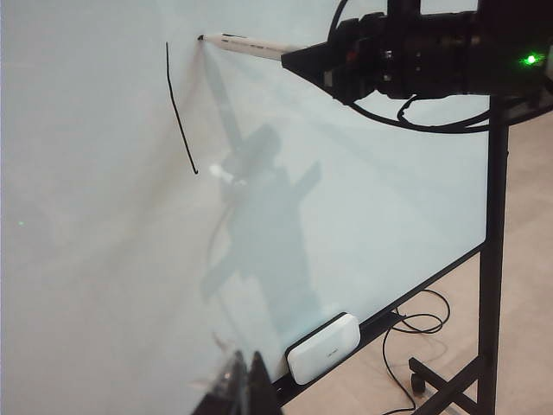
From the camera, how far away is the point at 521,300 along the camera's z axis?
5.137ft

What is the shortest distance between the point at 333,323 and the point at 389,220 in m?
0.190

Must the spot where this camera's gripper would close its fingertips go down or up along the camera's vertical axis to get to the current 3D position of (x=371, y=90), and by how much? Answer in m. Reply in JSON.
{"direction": "up", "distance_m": 0.127}

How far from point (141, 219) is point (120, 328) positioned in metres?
0.132

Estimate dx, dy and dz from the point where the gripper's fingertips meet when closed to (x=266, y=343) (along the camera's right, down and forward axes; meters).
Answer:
(-0.016, 0.160, 0.479)

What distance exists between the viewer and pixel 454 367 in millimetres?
1359

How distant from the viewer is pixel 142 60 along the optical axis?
385 millimetres

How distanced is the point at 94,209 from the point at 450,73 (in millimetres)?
347

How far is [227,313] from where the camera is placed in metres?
0.524

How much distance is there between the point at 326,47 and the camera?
1.020 ft

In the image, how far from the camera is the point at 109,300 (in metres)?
0.434

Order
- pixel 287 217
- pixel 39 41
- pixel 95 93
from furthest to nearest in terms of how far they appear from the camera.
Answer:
pixel 287 217 > pixel 95 93 > pixel 39 41

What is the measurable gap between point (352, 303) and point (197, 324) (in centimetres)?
27.1

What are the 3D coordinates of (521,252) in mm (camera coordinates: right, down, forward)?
(1105, 203, 1836)

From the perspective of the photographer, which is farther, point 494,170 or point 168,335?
point 494,170

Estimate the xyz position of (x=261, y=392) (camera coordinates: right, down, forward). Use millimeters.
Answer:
(-5, 38, 82)

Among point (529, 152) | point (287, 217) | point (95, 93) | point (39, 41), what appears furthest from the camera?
point (529, 152)

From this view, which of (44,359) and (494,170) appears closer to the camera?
(44,359)

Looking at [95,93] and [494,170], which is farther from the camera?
[494,170]

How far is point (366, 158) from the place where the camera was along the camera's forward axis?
0.581 meters

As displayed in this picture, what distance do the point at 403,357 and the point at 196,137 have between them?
129.6 cm

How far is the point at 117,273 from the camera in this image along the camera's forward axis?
0.431 m

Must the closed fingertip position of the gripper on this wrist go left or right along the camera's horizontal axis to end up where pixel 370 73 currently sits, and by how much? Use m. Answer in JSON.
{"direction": "right", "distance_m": 0.074}

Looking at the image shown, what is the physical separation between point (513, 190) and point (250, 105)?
236.4 centimetres

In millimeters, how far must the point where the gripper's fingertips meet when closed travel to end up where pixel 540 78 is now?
261

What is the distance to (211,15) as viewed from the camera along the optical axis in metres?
0.408

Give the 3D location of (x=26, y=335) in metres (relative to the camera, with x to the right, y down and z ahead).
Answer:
(-0.261, 0.129, 0.399)
